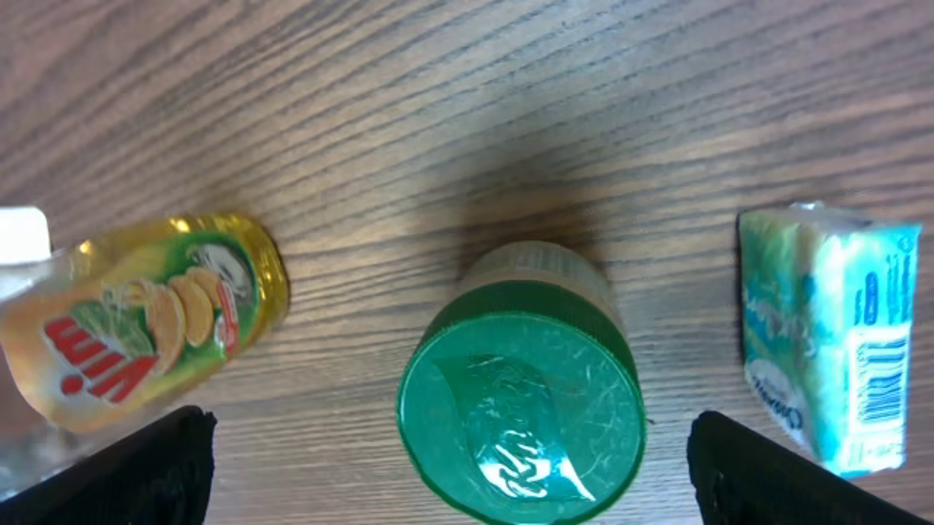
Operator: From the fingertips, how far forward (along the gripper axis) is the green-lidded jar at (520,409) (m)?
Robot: Around 0.023 meters.
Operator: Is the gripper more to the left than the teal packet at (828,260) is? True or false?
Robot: True.
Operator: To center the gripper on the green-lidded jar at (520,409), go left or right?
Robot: Right.
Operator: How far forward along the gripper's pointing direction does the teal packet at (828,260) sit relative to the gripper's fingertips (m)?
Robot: Around 0.047 meters.
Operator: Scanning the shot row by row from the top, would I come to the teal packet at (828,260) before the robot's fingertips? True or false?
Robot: True.
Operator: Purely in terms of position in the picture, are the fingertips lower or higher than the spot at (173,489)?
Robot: Higher.
